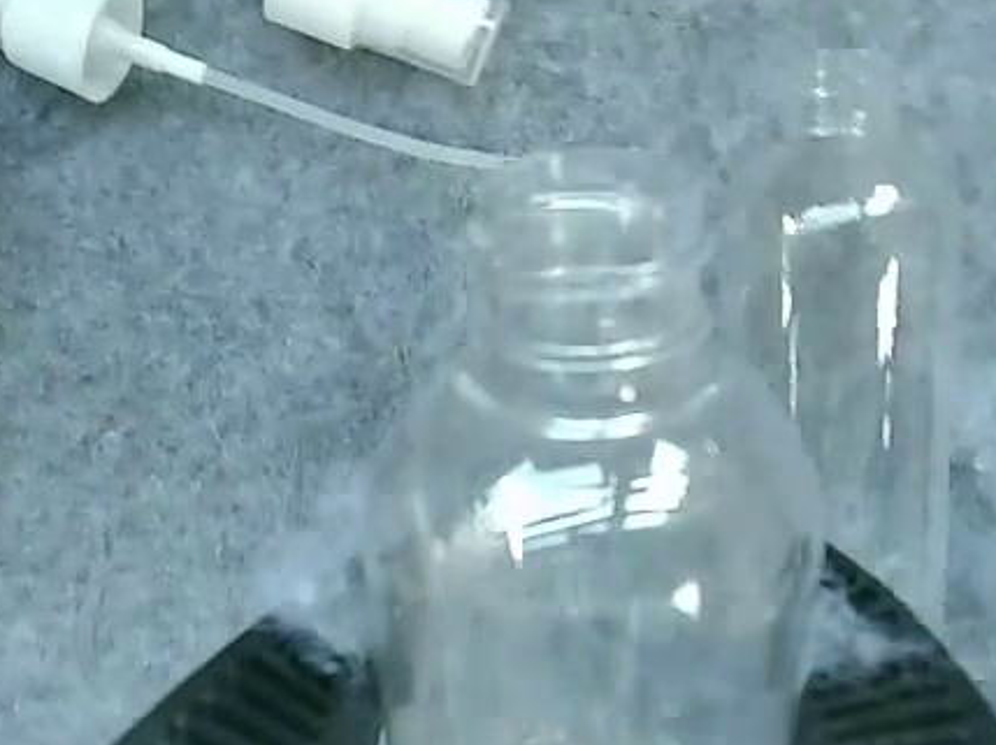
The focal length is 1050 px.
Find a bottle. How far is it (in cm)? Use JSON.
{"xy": [850, 293], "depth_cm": 21.2}
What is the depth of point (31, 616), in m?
0.239
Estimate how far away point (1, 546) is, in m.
0.235
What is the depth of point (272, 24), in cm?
20.4
